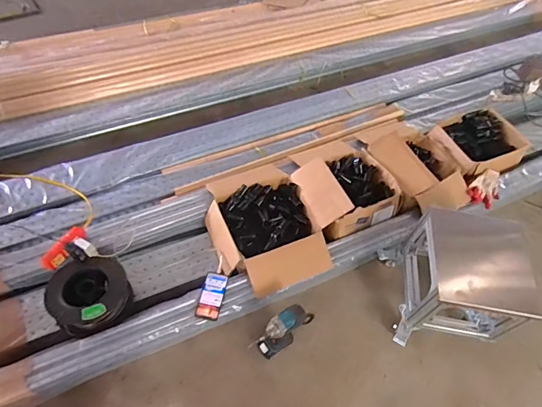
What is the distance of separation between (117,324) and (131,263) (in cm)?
24.2

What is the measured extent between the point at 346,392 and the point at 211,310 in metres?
0.529

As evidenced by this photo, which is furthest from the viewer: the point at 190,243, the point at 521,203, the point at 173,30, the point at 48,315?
the point at 173,30

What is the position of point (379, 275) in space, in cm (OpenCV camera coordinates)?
(43.1, 28.4, 158.3)

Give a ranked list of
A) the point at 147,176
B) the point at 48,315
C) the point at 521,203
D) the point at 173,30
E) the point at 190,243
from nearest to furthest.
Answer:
the point at 48,315 → the point at 190,243 → the point at 147,176 → the point at 521,203 → the point at 173,30

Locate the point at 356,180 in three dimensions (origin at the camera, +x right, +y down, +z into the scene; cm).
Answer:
(34.4, -9.4, 160.9)

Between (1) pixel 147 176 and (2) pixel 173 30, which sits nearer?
(1) pixel 147 176

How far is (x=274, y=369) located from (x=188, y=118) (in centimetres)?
121.9

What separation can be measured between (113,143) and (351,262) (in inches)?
46.56

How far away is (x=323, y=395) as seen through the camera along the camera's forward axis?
1.319m

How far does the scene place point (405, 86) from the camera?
6.949 ft

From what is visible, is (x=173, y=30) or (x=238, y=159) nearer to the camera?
(x=238, y=159)

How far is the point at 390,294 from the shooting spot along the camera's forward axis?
1542mm

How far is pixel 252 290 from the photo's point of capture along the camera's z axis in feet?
4.378

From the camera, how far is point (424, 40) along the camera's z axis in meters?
2.384

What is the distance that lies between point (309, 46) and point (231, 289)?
1.493m

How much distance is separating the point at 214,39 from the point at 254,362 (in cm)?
164.2

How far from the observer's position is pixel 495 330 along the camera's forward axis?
1333 millimetres

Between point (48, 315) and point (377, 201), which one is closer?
point (48, 315)

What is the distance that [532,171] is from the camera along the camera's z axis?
1.741m

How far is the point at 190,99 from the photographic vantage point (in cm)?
194.4

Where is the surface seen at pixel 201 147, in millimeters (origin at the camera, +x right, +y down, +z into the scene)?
(-305, -247, 1743)

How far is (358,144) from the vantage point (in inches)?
69.51
